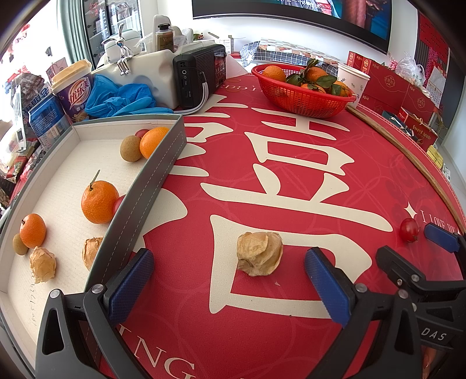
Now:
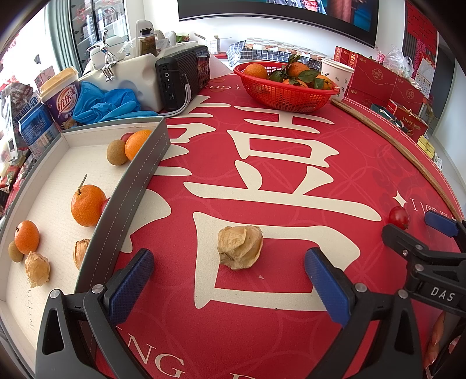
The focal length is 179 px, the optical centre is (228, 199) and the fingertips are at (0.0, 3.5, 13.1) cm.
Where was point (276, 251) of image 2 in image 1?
[293, 259]
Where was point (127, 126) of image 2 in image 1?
[142, 122]
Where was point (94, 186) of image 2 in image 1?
[107, 182]
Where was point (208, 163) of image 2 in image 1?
[225, 165]
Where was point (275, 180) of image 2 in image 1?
[293, 186]
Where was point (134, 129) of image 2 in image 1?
[149, 126]
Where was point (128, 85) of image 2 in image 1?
[143, 80]
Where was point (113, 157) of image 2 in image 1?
[127, 153]
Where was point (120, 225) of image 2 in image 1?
[133, 225]
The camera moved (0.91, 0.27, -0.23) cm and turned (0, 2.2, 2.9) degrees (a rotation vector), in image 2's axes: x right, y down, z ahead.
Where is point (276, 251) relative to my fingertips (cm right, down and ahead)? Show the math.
Same point in image 1: (293, 259)
Lens distortion: too large to triangulate
Depth by eye ≈ 11.7 cm
Right of the camera ≈ 3.3 cm
Down from the camera ≈ 3.7 cm
From the fingertips = (right, down, depth) - fingertips = (3.3, 3.7, 11.7) - (0.0, 3.5, 13.1) = (3.3, 0.2, -1.4) cm
Between the fingers? maybe
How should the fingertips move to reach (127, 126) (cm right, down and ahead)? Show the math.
Same point in image 1: (142, 122)
Lens distortion: too large to triangulate
Depth by eye ≈ 17.2 cm
Right of the camera ≈ -11.7 cm
Down from the camera ≈ -8.5 cm
From the fingertips = (right, down, depth) - fingertips = (-11.7, -8.5, 17.2) - (0.0, 3.5, 13.1) = (-11.7, -12.0, 4.1) cm
Between the fingers? no
